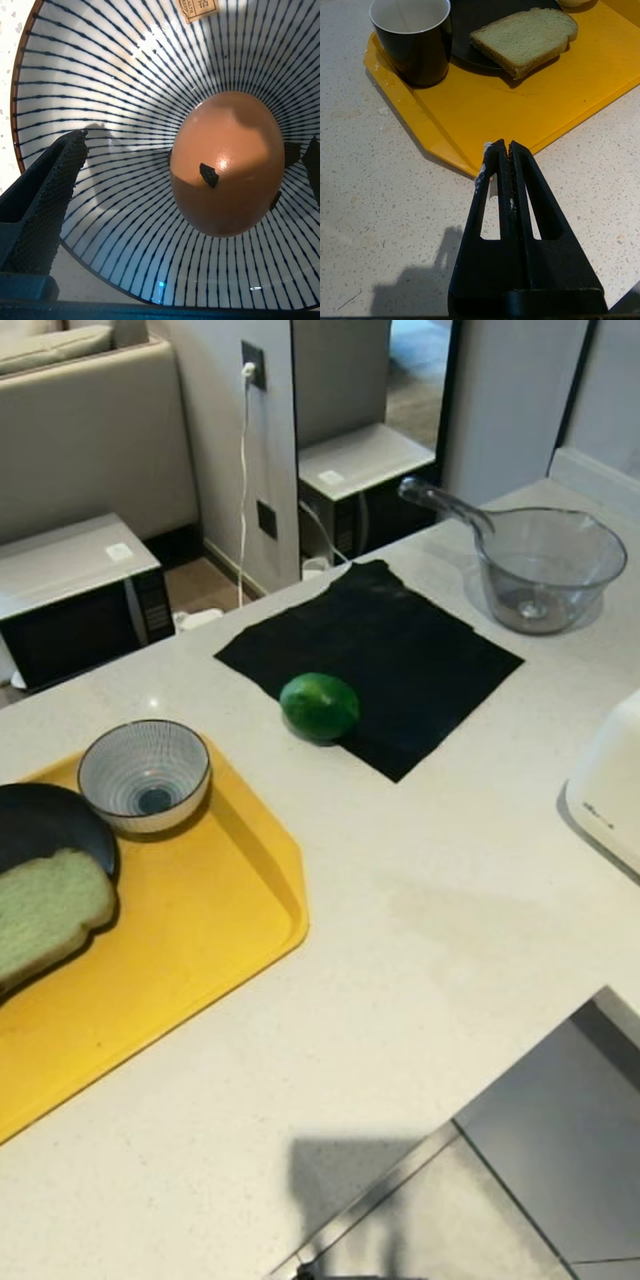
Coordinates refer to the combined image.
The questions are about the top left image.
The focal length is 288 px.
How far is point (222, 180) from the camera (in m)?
0.10
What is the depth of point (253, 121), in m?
0.10
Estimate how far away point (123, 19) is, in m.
0.11
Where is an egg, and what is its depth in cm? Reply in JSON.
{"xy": [227, 162], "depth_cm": 9.4}
